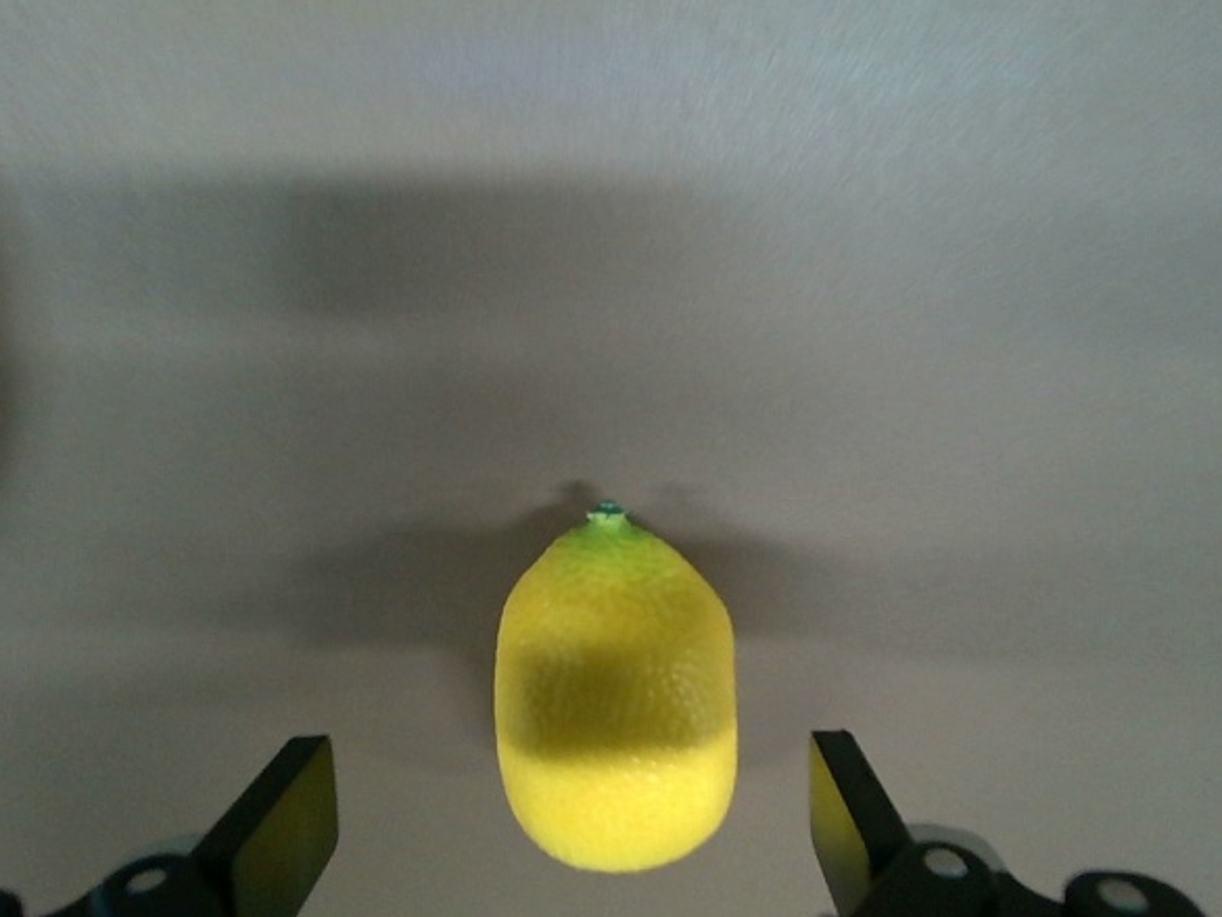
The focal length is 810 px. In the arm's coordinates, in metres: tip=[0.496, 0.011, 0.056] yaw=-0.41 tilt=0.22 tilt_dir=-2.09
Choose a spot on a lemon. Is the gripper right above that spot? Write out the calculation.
Lemon: at (615, 640)
Where the gripper would land: (576, 724)
Gap right in the image ≈ 0.008 m
Gap up in the image ≈ 0.016 m
Image right, in the arm's axes = (cos(yaw), sin(yaw)) = (cos(-0.41), sin(-0.41)) = (0.917, -0.399)
Image up, in the arm's axes = (-sin(yaw), cos(yaw)) = (0.399, 0.917)
Move = gap right · image right + gap up · image up = 0.008 · (0.917, -0.399) + 0.016 · (0.399, 0.917) = (0.014, 0.011) m
Target = tip + move = (0.496, 0.011) + (0.014, 0.011) = (0.510, 0.022) m
Distance to move = √(0.014² + 0.011²) = 0.018 m
Lined up (within 0.02 m)? 0.018 < 0.02, so yes
